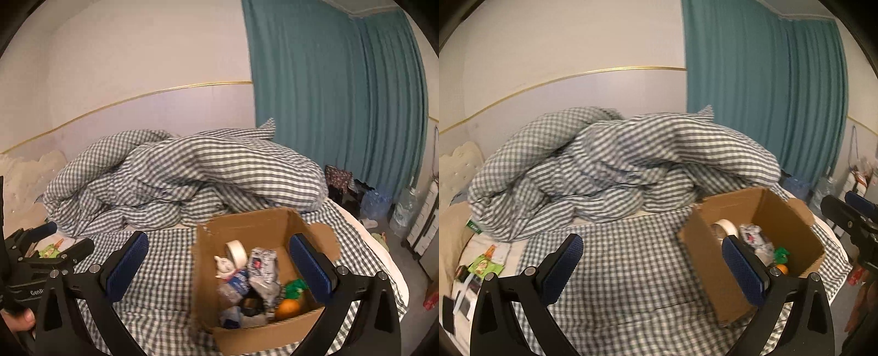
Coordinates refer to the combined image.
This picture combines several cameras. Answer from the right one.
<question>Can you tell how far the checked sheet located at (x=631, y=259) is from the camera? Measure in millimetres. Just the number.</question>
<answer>438</answer>
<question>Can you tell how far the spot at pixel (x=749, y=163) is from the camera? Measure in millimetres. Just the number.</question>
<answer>417</answer>
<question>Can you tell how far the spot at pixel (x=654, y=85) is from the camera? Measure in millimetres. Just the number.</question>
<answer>1167</answer>
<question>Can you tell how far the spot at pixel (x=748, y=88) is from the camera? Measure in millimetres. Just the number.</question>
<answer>1387</answer>
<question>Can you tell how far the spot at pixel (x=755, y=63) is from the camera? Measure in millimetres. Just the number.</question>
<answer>1215</answer>
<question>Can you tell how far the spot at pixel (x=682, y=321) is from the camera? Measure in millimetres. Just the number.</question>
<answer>272</answer>
